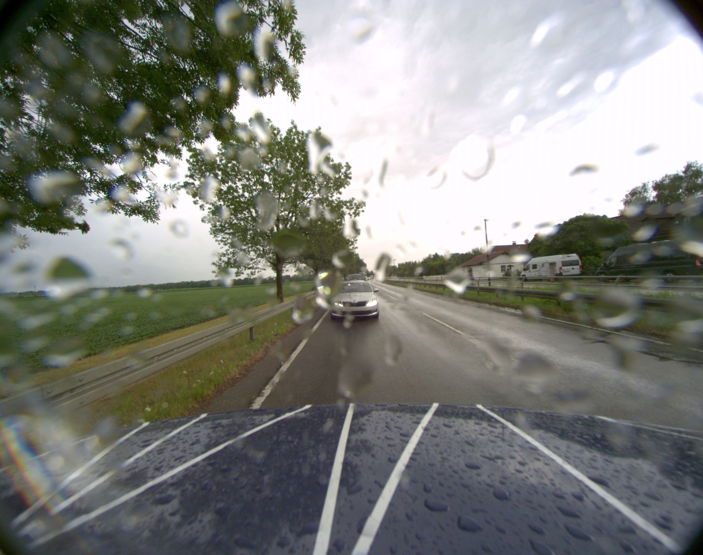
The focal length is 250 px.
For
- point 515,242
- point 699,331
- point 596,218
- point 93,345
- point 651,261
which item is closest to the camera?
point 699,331

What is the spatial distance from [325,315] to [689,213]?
124 feet

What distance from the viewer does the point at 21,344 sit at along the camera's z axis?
12.5 metres

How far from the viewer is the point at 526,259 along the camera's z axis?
41.5m

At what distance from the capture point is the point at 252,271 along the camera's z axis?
23.0 m

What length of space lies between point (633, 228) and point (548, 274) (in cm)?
1628

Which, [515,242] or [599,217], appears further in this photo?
[515,242]

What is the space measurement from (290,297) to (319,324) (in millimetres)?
28291

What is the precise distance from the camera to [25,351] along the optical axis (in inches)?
436

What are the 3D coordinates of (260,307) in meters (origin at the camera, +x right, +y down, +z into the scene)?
(-9.52, 2.77, 25.50)

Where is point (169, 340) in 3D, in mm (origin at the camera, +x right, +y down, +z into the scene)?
(-9034, 2958, 12131)

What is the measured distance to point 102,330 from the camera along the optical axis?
15.3 meters

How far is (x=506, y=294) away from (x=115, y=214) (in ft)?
46.0

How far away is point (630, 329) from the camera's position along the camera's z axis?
20.6ft

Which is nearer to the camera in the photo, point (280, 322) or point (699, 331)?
point (699, 331)

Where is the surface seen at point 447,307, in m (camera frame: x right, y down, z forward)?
(4.63, 1.35, 12.01)

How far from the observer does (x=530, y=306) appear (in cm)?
1048

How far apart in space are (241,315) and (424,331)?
1618 centimetres

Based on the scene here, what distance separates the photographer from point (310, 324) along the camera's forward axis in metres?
8.97

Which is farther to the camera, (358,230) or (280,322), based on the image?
(358,230)

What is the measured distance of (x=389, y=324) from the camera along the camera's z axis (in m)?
8.48

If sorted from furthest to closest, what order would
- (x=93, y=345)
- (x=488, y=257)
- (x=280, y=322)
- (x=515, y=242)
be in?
1. (x=515, y=242)
2. (x=488, y=257)
3. (x=93, y=345)
4. (x=280, y=322)

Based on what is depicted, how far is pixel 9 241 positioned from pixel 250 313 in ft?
49.0
